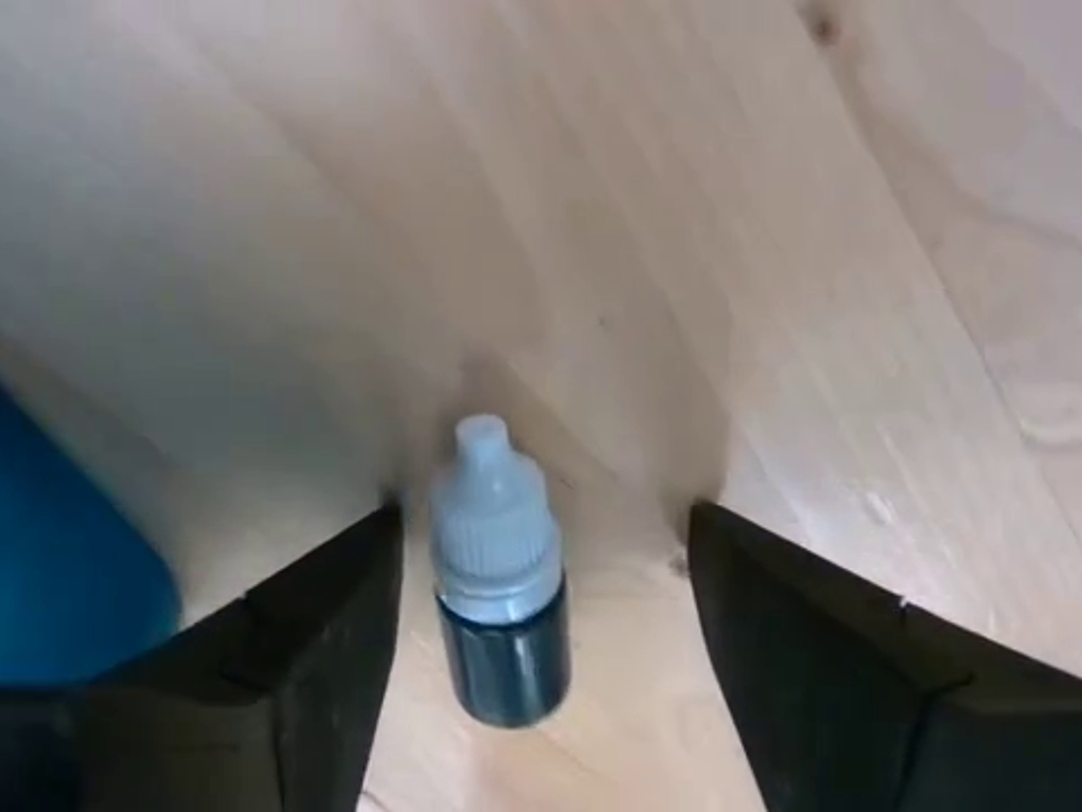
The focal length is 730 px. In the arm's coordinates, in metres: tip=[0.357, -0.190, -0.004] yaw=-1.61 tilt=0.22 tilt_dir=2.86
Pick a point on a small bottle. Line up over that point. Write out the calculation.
Small bottle: pixel (494, 526)
Spot straight below the gripper: (556, 541)
Gap right in the picture ≈ -0.009 m
Gap up in the picture ≈ 0.018 m
Picture right, in the arm's axes = (cos(yaw), sin(yaw)) = (cos(-1.61), sin(-1.61)) = (-0.039, -0.999)
Picture up, in the arm's axes = (-sin(yaw), cos(yaw)) = (0.999, -0.039)
Move = gap right * picture right + gap up * picture up = -0.009 * (-0.039, -0.999) + 0.018 * (0.999, -0.039) = (0.018, 0.008) m
Goal = tip + move = (0.357, -0.190) + (0.018, 0.008) = (0.375, -0.182) m
Distance to move = sqrt(0.018^2 + 0.008^2) = 0.01970 m
Lined up before the move (within 0.02 m)? 0.01970 < 0.02, so yes
